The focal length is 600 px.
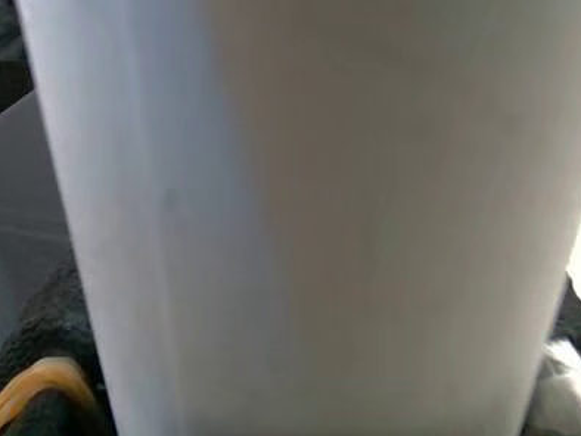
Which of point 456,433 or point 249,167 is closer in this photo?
point 249,167

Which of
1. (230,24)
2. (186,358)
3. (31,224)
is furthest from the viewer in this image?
(31,224)

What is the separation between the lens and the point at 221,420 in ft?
0.241

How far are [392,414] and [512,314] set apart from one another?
17 millimetres

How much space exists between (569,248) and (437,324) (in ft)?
0.061

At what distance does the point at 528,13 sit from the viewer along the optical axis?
0.050 m

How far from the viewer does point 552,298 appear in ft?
0.241

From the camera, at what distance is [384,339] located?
0.065 metres

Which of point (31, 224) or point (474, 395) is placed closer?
point (474, 395)

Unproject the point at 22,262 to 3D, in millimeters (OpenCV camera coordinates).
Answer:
(-117, 20, 254)

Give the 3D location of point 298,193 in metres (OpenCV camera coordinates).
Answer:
(0.001, -0.002, 0.055)

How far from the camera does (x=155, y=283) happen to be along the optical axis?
0.064 meters

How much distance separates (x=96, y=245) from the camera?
6.6 centimetres

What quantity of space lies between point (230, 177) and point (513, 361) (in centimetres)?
4.1

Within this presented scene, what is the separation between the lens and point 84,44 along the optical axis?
2.04 inches

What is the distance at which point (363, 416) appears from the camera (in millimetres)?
71

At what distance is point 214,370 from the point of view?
6.9cm

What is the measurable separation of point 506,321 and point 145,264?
3.9cm

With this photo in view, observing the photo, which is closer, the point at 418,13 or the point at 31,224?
the point at 418,13

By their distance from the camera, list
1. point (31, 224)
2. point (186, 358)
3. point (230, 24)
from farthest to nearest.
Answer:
1. point (31, 224)
2. point (186, 358)
3. point (230, 24)

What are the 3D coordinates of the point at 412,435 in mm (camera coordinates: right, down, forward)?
(14, 25, 74)

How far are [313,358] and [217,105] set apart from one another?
1.19 inches

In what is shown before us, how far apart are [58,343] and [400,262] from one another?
0.046 m
